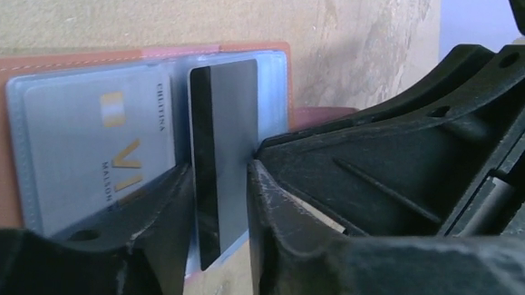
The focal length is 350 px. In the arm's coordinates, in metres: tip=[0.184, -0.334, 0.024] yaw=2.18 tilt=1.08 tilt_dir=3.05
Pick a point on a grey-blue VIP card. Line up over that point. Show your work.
Grey-blue VIP card: at (92, 139)
Spot straight below the gripper: (212, 166)
Error right in the picture: about -0.053 m
Error up in the picture: about 0.019 m
Picture right, in the arm's axes = (cos(yaw), sin(yaw)) = (cos(2.18), sin(2.18)) = (-0.572, 0.820)
Picture up, in the arm's axes = (-sin(yaw), cos(yaw)) = (-0.820, -0.572)
Move = error right * picture right + error up * picture up = -0.053 * (-0.572, 0.820) + 0.019 * (-0.820, -0.572) = (0.015, -0.054) m
New position = tip + move = (0.184, -0.334) + (0.015, -0.054) = (0.199, -0.388) m
Distance to move = sqrt(0.015^2 + (-0.054)^2) = 0.056 m
Lined up already (within 0.02 m)? 0.056 >= 0.02, so no
